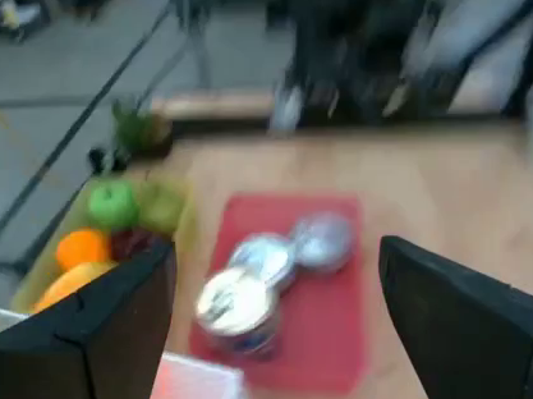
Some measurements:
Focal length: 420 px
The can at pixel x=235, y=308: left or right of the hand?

left

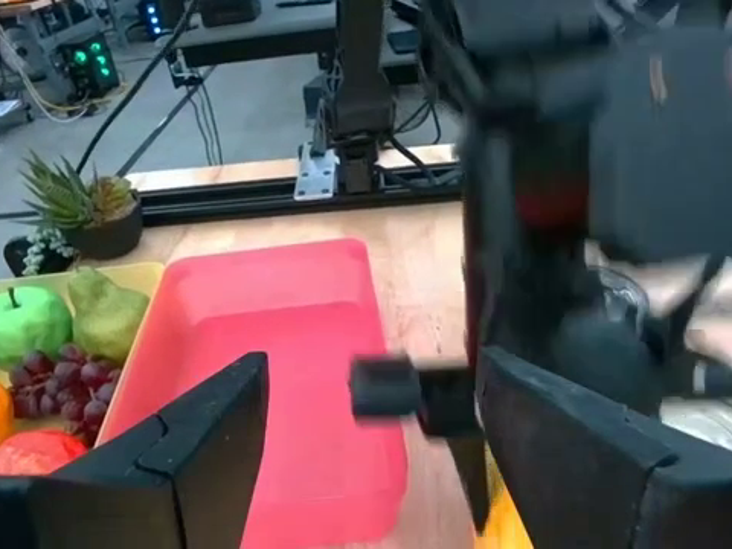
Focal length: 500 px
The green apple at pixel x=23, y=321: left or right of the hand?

left

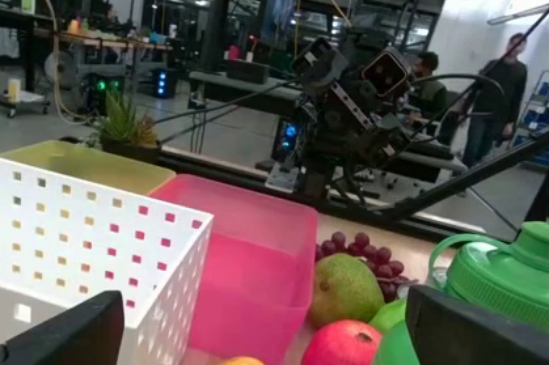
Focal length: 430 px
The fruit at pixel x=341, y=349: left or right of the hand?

right

